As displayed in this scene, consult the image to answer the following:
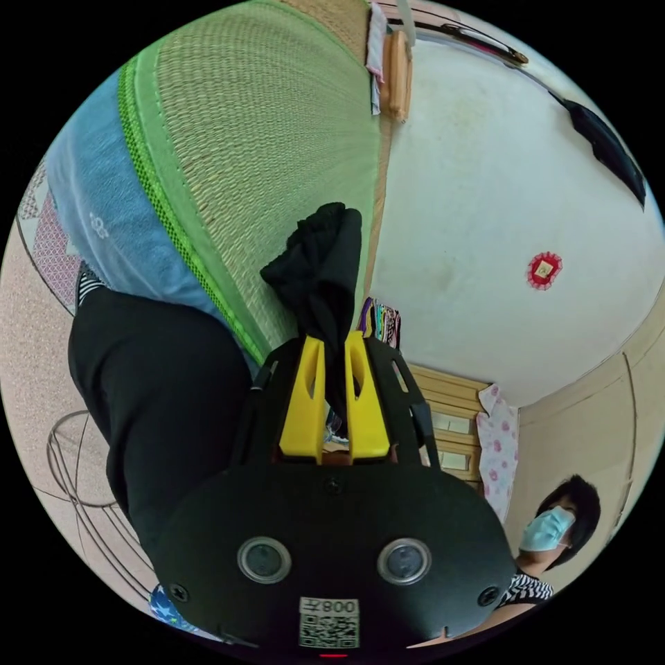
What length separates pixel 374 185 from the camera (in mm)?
585

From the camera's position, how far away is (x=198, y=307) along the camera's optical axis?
156 millimetres

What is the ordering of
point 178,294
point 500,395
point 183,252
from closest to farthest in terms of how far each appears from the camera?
point 183,252 → point 178,294 → point 500,395

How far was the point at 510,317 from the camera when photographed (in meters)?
1.15

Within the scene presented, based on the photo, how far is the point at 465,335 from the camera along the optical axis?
1.50 meters

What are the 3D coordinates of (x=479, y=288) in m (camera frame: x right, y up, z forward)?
(0.981, 0.349, 1.093)

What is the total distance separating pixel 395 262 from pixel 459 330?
84.8cm

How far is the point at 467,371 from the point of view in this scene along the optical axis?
75.38 inches

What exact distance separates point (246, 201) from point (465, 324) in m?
1.71

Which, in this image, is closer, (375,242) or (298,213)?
(298,213)

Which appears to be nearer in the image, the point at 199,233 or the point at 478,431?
the point at 199,233

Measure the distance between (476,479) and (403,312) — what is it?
6.272 ft

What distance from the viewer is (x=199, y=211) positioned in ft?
0.31

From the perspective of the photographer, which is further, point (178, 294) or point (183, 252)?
point (178, 294)

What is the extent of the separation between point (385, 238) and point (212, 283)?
3.856ft

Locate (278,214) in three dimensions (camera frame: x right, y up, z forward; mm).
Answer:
(-64, 140, 187)

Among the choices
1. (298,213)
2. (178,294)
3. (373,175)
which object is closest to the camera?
(178,294)

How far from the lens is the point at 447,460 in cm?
159.0

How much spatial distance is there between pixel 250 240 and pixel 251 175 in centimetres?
6.1

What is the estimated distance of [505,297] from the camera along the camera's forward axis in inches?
41.20

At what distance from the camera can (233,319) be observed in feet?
0.53

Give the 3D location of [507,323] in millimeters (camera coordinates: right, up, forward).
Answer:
(1378, 133, 1204)

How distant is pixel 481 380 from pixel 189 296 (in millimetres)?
2684
